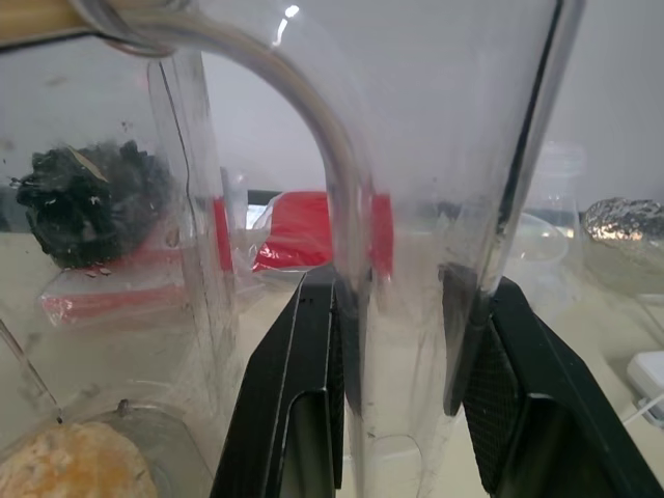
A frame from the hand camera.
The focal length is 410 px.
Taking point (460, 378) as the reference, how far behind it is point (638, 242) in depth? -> Around 35.1 cm
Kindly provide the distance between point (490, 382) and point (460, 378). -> Around 0.9 cm
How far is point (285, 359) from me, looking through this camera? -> Around 6.3 cm
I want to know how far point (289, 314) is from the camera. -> Around 7.0 cm
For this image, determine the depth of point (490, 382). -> Around 6.6 cm
